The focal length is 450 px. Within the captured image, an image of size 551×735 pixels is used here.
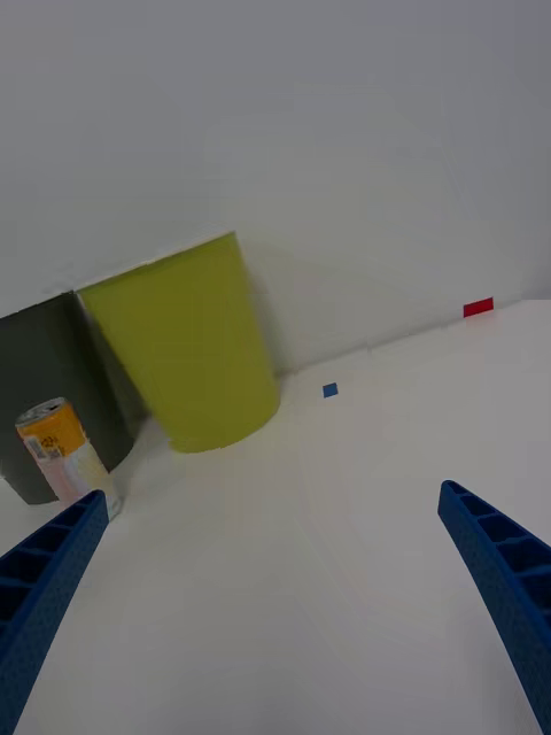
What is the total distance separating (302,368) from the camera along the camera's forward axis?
0.70 metres

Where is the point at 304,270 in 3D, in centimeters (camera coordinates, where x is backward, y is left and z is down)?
(-64.0, -4.4, -13.9)

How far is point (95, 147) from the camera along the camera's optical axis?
57.3cm

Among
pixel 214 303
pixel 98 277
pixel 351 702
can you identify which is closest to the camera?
pixel 351 702

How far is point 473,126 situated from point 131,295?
18.78 inches

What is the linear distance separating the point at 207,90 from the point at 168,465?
46.2 cm

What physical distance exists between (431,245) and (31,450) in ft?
1.82

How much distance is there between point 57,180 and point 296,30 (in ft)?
1.16

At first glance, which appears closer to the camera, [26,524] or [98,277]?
[26,524]

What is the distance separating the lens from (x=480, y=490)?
0.34 m

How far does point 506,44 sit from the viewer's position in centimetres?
53.5

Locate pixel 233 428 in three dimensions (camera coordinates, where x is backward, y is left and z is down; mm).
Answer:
(-537, 48, 72)

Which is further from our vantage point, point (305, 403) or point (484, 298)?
point (484, 298)

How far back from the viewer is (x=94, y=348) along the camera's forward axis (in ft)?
1.91

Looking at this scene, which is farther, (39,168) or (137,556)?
(39,168)

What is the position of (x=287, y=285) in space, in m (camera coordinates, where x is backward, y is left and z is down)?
(-0.648, -0.020, -0.120)

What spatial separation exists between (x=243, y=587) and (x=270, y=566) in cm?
2.4

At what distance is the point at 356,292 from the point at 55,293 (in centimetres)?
43.6

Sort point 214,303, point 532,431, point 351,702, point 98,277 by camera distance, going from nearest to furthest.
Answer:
1. point 351,702
2. point 532,431
3. point 214,303
4. point 98,277

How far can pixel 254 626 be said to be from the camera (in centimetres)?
29.3

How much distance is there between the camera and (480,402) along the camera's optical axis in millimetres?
448

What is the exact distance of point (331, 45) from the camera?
0.53 meters

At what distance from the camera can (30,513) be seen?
539 mm
